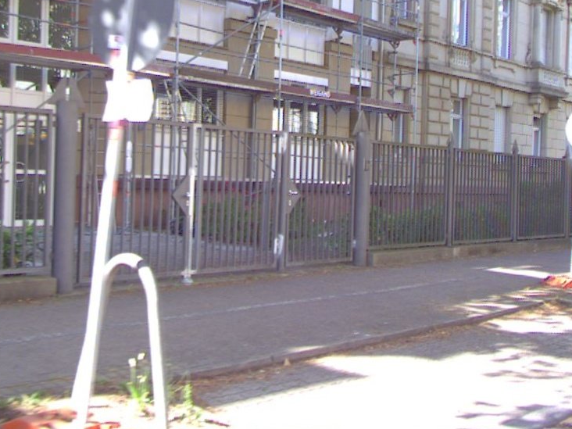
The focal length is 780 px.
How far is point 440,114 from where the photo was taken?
80.5 ft

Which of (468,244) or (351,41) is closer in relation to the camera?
(468,244)

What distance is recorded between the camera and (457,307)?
8.98m

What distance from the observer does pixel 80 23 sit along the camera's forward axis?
1559 cm

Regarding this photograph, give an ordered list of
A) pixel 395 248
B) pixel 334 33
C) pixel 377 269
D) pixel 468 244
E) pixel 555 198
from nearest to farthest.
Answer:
pixel 377 269
pixel 395 248
pixel 468 244
pixel 555 198
pixel 334 33

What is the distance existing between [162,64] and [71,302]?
828 centimetres

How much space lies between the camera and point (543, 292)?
10.4m

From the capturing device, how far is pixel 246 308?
8000 mm

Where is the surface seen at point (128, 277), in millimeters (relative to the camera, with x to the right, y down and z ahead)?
(-1926, 741, 9368)

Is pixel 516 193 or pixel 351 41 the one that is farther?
pixel 351 41

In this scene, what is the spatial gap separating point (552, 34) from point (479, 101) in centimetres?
657

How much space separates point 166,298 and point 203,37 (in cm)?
1049

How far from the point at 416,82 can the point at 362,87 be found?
4.43m

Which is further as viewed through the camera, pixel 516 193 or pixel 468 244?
pixel 516 193

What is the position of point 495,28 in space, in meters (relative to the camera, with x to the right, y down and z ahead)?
(7.07, -6.11, 27.00)

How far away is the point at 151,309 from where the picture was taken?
299 inches

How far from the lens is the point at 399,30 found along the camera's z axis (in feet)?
70.5

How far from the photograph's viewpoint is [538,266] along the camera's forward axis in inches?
522

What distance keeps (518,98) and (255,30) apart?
1428 centimetres

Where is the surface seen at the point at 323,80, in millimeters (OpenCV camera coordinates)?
(980, -3437, 20631)

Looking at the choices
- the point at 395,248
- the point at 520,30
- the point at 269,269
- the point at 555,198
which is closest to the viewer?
the point at 269,269

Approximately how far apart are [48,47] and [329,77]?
818 cm

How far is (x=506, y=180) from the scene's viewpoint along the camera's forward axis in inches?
628
